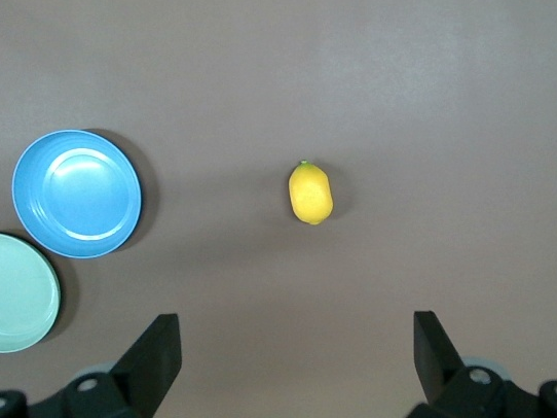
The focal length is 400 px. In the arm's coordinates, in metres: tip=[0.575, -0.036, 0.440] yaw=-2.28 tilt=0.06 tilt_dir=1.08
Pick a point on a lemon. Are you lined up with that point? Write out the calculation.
Lemon: pixel (311, 199)
Going straight down, the gripper lands at: (331, 174)
Offset right in the picture ~ -0.025 m
Offset up in the picture ~ -0.026 m
Picture right, in the arm's axes = (cos(yaw), sin(yaw)) = (cos(-2.28), sin(-2.28)) = (-0.651, -0.759)
Picture up, in the arm's axes = (-sin(yaw), cos(yaw)) = (0.759, -0.651)
Move = offset right * picture right + offset up * picture up = -0.025 * (-0.651, -0.759) + (-0.026) * (0.759, -0.651) = (-0.003, 0.036) m
Goal = tip + move = (0.575, -0.036) + (-0.003, 0.036) = (0.572, 0.000) m
Length of the move = sqrt((-0.003)**2 + 0.036**2) = 0.036 m
Lined up (within 0.02 m)? 0.036 >= 0.02, so no
